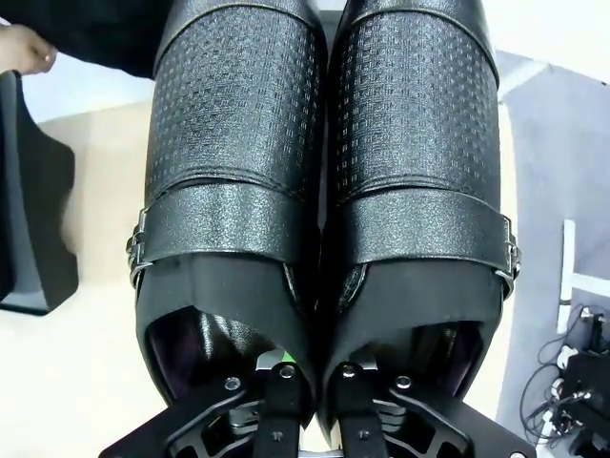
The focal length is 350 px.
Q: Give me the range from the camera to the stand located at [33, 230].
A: About 264 millimetres.
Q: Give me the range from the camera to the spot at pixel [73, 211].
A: About 330 millimetres.
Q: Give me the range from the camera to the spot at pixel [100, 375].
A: About 338 millimetres.
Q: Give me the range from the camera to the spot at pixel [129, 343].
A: About 334 millimetres.
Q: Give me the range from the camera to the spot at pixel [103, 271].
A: About 332 millimetres.
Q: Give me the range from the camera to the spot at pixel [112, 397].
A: About 339 millimetres.
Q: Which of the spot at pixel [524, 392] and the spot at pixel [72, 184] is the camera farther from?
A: The spot at pixel [524, 392].
